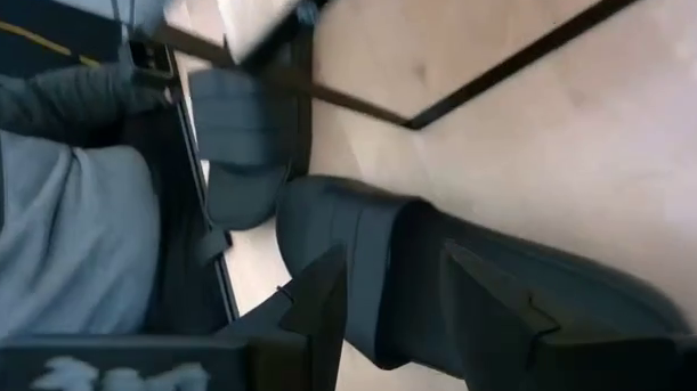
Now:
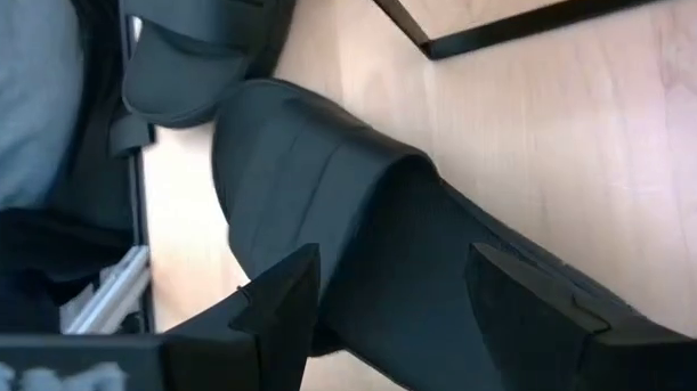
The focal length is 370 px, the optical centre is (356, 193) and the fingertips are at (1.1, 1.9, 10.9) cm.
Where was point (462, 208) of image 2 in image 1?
[466, 228]
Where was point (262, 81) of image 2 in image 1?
[302, 179]
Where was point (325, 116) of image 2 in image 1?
[349, 192]
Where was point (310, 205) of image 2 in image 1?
[356, 254]
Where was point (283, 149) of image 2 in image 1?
[329, 222]
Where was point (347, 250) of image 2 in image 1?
[388, 277]
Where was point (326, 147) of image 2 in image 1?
[355, 213]
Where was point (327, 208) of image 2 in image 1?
[368, 252]
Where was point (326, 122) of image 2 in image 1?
[350, 195]
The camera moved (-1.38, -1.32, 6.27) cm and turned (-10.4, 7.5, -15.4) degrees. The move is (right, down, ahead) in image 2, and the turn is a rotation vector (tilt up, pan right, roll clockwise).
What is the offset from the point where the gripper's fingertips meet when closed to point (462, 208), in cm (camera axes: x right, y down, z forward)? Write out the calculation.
In image 1: (466, 228)
Lens distortion: small
Without the rotation = (466, 228) rotated by (10.4, -7.5, 15.4) degrees = (411, 182)
Disparity in x = 411 − 462 = -51 px
Pixels from centre = 411 − 356 = 55 px
Depth = (focal length × move right − pixels from centre × move ahead) ÷ disparity = (370 × (-1.38) − 55 × 6.27) ÷ (-51) = (-510.6 − 344.85) ÷ (-51) = -855.45 ÷ (-51) = 16.8 cm
Right of the camera = (x − centre x) × depth ÷ focal length = (462 − 356) × 16.8 ÷ 370 = 4.8 cm
Down from the camera = (y − centre y) × depth ÷ focal length = (208 − 193) × 16.8 ÷ 370 = 0.7 cm
From the fingertips = (right, down, depth) − fingertips = (4.8, 0.7, 16.8) − (1.1, 1.9, 10.9) = (3.7, -1.2, 5.9) cm
Would the fingertips close on that exact spot? no
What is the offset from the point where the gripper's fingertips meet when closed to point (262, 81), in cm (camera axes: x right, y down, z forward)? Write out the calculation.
In image 1: (302, 179)
Lens distortion: small
Without the rotation = (302, 179) rotated by (10.4, -7.5, 15.4) degrees = (265, 88)
Disparity in y = 88 − 81 = 7 px, too small to triangulate
Depth by eye ≈ 21.0 cm
Right of the camera = (x − centre x) × depth ÷ focal length = (262 − 356) × 21.0 ÷ 370 = -5.3 cm
Down from the camera = (y − centre y) × depth ÷ focal length = (81 − 193) × 21.0 ÷ 370 = -6.4 cm
From the fingertips = (right, down, depth) − fingertips = (-5.3, -6.4, 21.0) − (1.1, 1.9, 10.9) = (-6.4, -8.3, 10.1) cm
Would the fingertips close on that exact spot? no
